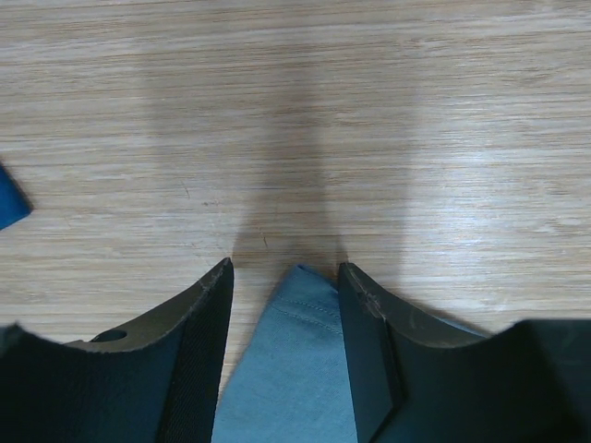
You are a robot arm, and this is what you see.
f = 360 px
Between the spot at pixel 54,190 and the spot at pixel 378,41, the one more in the foreground is the spot at pixel 378,41.
The spot at pixel 335,148 lies at roughly 13.4 centimetres from the camera.
Relative to the camera, the spot at pixel 161,89 sits at a depth of 13.1 centimetres.
From the viewpoint of this photo, the spot at pixel 101,120 is 13.6 centimetres away.
The range from the camera to the spot at pixel 570,85 is 12.2 centimetres.
